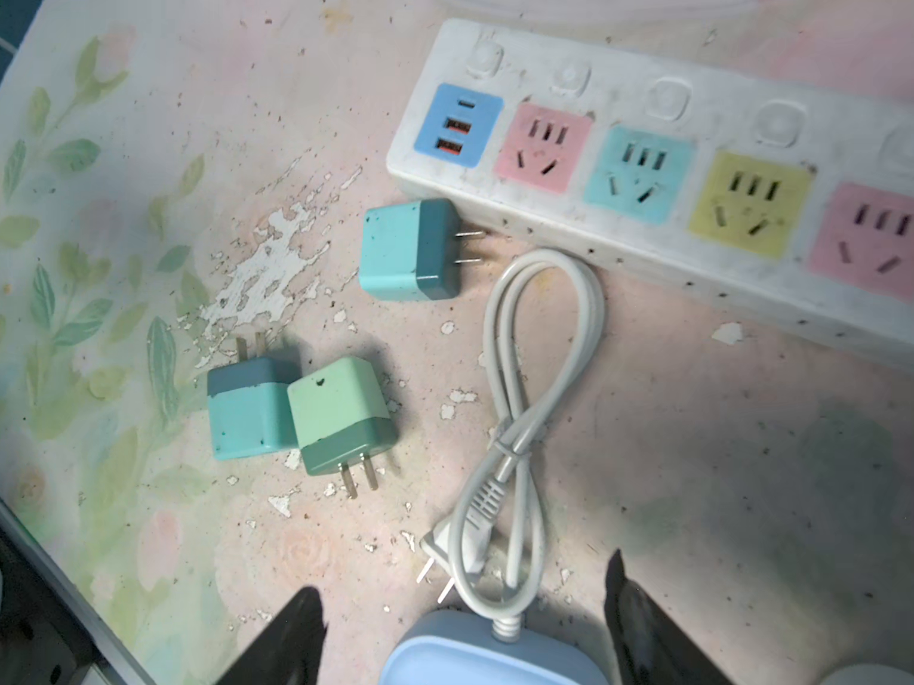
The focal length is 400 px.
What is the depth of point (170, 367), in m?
0.25
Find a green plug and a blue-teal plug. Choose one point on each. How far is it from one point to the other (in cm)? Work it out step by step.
Green plug: pixel (347, 431), depth ~ 19.0 cm
Blue-teal plug: pixel (247, 386), depth ~ 20.7 cm
Offset in the image plane ~ 5.9 cm
Depth offset = 20.7 - 19.0 = 1.7 cm
Straight-line distance = sqrt(offset in the image plane**2 + depth offset**2) = sqrt(5.9**2 + 1.7**2) = 6.1 cm
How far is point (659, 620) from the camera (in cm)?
7.8
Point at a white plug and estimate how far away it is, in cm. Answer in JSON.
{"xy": [490, 496], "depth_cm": 18.0}
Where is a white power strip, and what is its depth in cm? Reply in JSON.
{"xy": [808, 200], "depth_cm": 15.1}
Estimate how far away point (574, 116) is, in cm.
17.8
